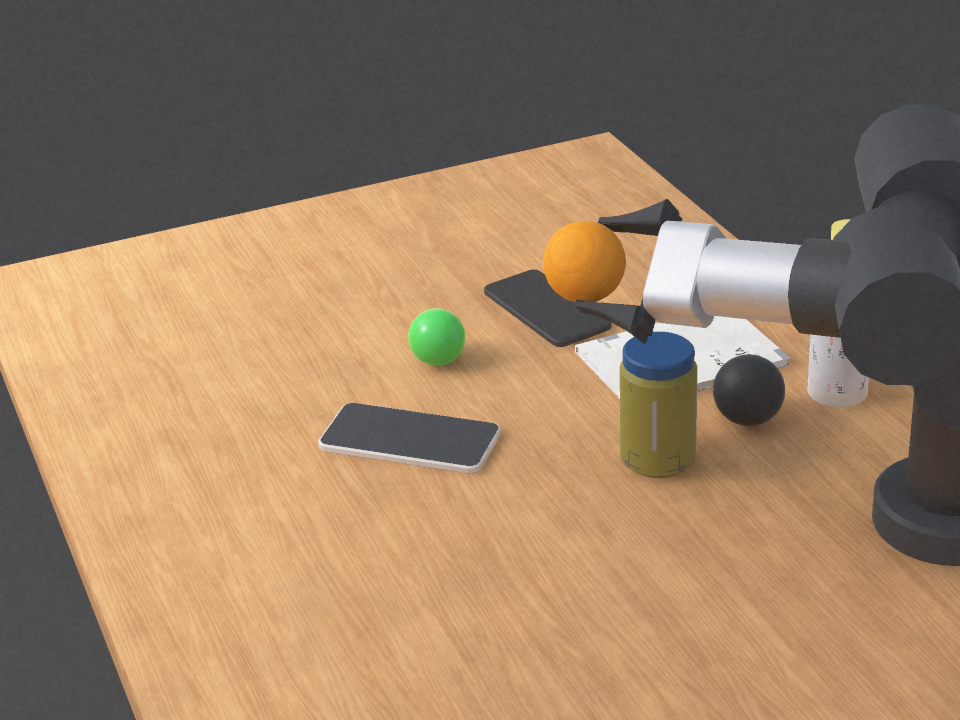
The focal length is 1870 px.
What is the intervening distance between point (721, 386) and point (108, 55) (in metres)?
3.036

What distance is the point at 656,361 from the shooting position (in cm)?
162.1

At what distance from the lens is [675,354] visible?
1.630 meters

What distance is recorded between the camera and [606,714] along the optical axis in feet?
4.644

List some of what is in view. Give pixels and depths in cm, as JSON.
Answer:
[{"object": "jar", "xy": [658, 405], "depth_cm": 163.0}, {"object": "ball", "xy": [749, 390], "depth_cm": 170.0}]

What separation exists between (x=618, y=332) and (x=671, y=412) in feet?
0.904

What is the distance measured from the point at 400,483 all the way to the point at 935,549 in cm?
47.4

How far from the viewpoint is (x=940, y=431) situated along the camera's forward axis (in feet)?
4.967

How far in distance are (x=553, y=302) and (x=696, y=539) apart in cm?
41.9

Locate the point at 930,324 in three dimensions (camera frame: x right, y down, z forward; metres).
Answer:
(0.317, -0.025, 1.312)

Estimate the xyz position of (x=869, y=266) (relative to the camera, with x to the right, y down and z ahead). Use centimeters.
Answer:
(27.5, -6.6, 131.7)

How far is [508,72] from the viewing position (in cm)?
424.3

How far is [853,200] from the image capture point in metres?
3.621

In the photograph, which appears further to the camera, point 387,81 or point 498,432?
point 387,81

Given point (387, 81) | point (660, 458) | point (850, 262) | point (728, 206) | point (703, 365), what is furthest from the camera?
point (387, 81)

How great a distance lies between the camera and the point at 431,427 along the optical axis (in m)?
1.749

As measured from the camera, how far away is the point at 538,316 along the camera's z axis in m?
1.917

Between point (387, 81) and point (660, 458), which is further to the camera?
point (387, 81)
